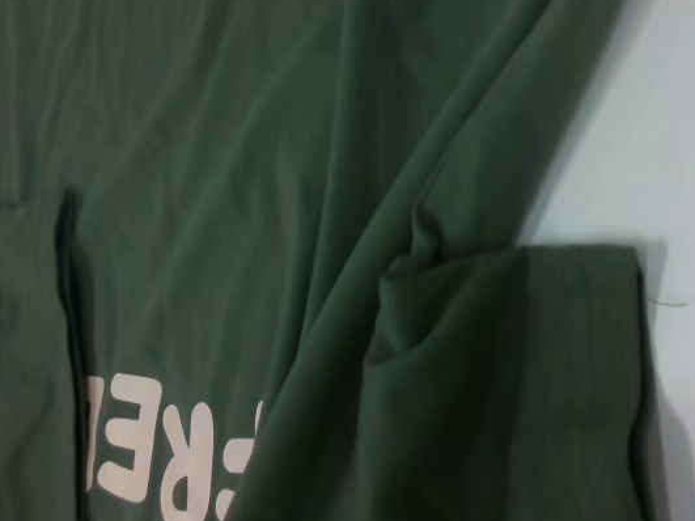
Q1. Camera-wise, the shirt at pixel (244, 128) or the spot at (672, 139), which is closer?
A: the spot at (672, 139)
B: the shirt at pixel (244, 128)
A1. A

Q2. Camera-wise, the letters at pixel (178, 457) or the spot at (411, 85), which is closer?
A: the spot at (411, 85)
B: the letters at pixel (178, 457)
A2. A

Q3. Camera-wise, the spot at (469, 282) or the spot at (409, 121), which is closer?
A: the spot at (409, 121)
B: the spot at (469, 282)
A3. B

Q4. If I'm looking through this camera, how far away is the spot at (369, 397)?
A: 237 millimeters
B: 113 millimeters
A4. A

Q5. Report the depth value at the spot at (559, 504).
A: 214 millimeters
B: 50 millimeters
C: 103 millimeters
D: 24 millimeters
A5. A

